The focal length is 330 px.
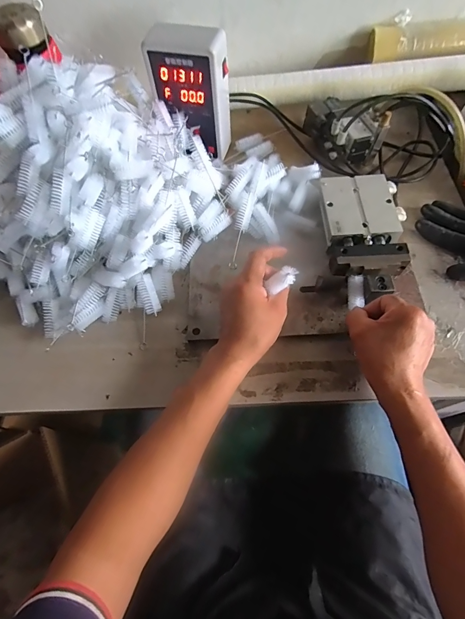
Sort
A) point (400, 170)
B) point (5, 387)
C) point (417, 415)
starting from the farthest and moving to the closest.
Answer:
point (400, 170) > point (5, 387) > point (417, 415)

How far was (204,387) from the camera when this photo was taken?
358 mm

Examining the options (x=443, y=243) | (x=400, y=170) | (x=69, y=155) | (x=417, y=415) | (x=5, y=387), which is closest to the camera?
(x=417, y=415)

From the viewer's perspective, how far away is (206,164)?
1.477 ft

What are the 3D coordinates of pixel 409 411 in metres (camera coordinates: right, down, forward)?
(0.171, 0.100, 0.318)

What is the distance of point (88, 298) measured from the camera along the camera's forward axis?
431 mm

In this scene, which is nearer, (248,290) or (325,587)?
(248,290)

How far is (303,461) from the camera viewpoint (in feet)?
1.70

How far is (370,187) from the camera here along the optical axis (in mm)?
486

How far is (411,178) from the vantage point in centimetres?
53.7

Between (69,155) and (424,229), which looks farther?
(424,229)

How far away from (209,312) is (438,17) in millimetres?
650

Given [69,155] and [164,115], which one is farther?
[164,115]

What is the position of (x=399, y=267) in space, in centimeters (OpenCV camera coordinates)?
(22.6, -5.7, 44.3)

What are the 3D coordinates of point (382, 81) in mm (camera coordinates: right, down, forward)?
(257, -391, 561)

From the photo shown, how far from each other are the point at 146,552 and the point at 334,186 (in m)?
0.51

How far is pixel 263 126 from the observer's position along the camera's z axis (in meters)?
0.67

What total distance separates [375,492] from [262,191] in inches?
18.34

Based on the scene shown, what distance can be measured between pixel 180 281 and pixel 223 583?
1.355 ft

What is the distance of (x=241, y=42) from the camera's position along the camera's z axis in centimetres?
59.5

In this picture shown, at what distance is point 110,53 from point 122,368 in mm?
586

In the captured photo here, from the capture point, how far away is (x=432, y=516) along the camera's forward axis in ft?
1.00

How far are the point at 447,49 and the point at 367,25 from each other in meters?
0.14
